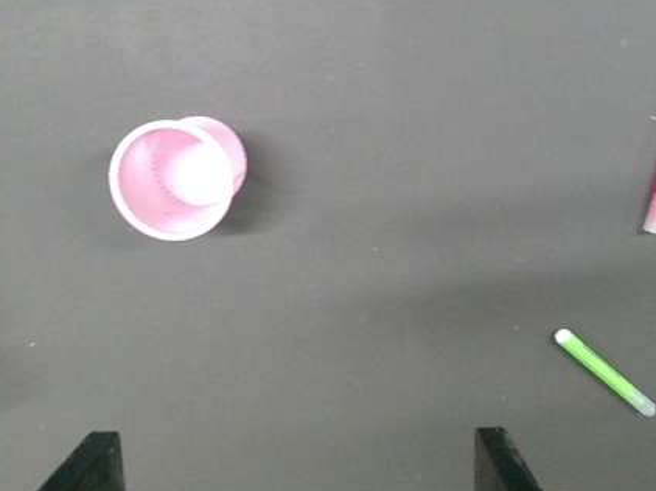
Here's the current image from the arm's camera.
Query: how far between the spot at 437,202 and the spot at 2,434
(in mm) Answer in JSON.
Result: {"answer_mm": 496}
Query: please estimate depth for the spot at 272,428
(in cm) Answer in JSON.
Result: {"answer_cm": 61.2}
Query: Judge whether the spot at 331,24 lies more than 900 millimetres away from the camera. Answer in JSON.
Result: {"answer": false}
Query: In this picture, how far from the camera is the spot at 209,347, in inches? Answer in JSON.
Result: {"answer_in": 23.2}
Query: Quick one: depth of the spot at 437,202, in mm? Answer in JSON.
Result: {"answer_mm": 547}
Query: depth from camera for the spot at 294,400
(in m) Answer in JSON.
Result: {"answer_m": 0.603}
